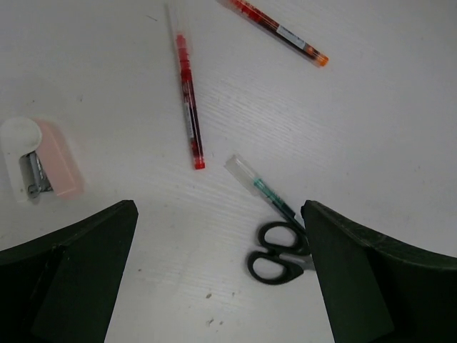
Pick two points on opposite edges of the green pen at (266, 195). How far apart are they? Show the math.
True size: about 9.6 cm
Opposite edges: (229, 158), (297, 227)
Apparent size = sqrt((297 - 229)^2 + (227 - 158)^2) = 97 px
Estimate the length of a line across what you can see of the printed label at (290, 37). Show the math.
True size: about 2.9 cm
Opposite edges: (277, 28), (304, 46)
Apparent size = sqrt((304 - 277)^2 + (46 - 28)^2) = 32 px
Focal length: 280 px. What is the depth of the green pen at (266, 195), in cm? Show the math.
Depth = focal length * true size / apparent size = 280 * 9.6 / 97 = 27.7 cm
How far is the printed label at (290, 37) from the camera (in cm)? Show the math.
Depth = focal length * true size / apparent size = 280 * 2.9 / 32 = 25.4 cm
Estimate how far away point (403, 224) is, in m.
0.317
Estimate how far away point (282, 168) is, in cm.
27.2
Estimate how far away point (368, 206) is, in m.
0.302
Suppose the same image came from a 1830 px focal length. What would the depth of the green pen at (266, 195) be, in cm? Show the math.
Depth = focal length * true size / apparent size = 1830 * 9.6 / 97 = 181.1 cm
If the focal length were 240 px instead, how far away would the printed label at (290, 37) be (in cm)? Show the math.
Depth = focal length * true size / apparent size = 240 * 2.9 / 32 = 21.8 cm
